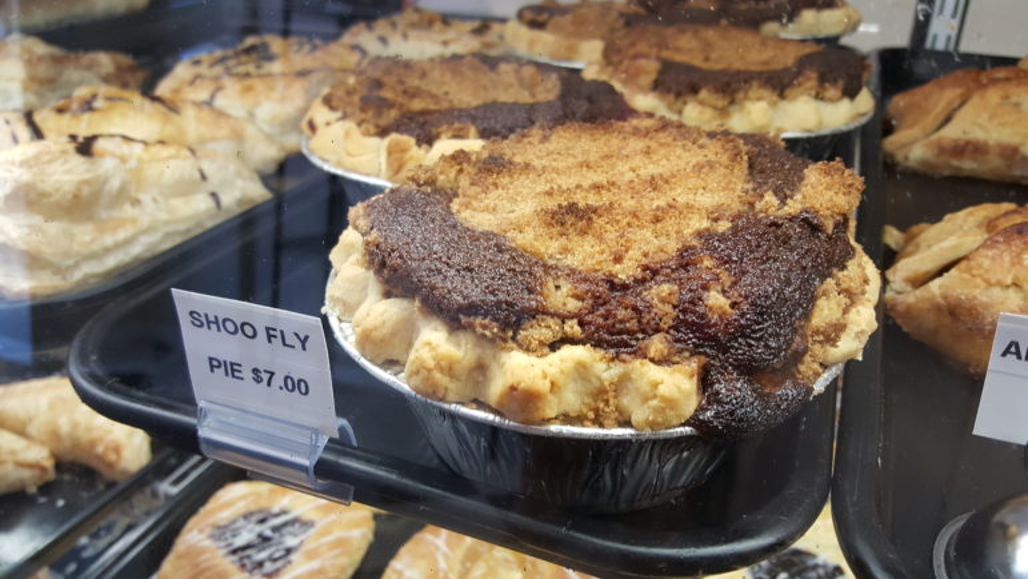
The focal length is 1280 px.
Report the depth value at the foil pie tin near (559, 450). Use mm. It's roughly 348 millimeters from the lens.
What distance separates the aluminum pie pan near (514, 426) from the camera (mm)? Depth: 338 millimeters.
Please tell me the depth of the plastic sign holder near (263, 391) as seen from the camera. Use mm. 369 millimeters, roughly.
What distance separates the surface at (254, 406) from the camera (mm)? It's about 374 millimeters away.
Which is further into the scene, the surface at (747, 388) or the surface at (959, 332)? The surface at (959, 332), by depth.
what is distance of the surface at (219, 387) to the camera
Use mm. About 377 millimeters from the camera.
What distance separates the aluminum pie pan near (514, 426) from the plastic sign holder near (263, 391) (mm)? About 79 millimeters.
